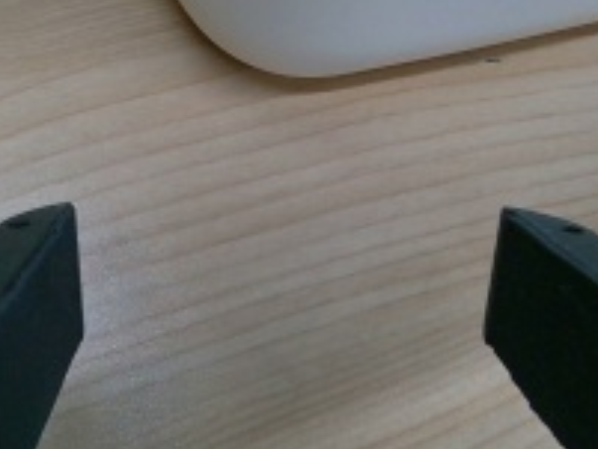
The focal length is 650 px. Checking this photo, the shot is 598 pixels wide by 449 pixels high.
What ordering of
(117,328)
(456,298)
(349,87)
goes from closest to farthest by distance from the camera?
1. (117,328)
2. (456,298)
3. (349,87)

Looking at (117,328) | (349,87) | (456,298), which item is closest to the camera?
(117,328)

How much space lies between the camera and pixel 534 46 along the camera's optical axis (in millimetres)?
201

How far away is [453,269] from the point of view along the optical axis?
5.92 inches

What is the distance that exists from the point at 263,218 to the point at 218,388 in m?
0.040

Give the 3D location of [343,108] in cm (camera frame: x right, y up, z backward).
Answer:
(1.1, 3.0, -16.6)

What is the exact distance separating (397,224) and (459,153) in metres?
0.031

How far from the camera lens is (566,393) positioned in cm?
8.7

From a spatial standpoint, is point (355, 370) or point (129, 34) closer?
point (355, 370)

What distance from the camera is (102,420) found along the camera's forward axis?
0.366 feet

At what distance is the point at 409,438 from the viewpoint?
0.416ft

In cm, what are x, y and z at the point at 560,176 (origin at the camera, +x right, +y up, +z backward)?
(6.7, 1.2, -17.5)

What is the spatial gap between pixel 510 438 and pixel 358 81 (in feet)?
0.305

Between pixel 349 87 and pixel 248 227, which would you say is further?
pixel 349 87

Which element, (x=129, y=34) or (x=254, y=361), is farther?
(x=129, y=34)

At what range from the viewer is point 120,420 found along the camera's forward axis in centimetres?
11.2

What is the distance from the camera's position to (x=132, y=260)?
12.9cm

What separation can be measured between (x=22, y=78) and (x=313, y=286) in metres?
0.082

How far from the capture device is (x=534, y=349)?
0.307 ft

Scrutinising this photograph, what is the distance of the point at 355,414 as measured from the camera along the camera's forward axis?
12.6cm

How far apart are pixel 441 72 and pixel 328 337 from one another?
0.292ft

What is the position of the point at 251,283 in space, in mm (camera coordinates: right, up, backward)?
(-10, -12, -134)

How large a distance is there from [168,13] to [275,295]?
0.084 metres
